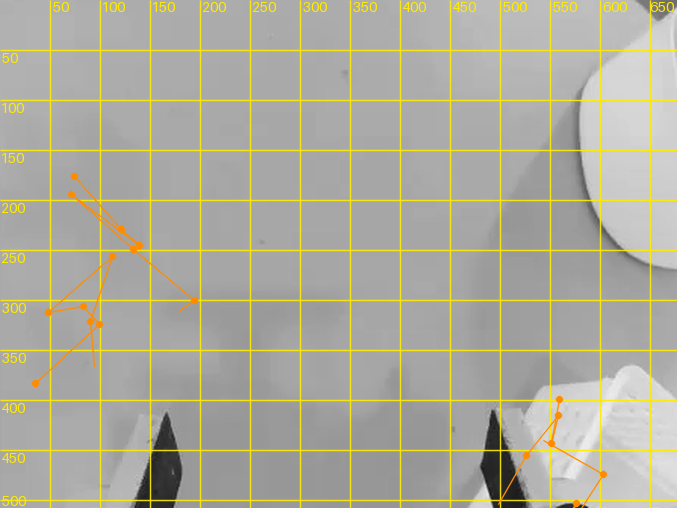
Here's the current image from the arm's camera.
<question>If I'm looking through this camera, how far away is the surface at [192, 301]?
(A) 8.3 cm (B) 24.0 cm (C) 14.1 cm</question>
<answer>B</answer>
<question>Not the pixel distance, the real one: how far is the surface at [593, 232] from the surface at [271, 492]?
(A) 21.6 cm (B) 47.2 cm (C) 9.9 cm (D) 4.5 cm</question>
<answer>A</answer>
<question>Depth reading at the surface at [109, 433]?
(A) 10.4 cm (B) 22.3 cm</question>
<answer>B</answer>
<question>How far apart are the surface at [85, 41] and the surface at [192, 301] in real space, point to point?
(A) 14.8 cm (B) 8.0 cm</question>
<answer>A</answer>
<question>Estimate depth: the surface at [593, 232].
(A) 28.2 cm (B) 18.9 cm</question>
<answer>A</answer>
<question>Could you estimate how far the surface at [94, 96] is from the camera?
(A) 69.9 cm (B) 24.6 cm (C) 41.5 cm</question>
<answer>B</answer>
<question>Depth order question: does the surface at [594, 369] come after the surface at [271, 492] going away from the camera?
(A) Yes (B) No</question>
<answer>A</answer>
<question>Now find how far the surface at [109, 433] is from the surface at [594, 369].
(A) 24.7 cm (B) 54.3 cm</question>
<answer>A</answer>
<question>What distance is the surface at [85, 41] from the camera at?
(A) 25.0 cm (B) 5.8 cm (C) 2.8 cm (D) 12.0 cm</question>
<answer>A</answer>
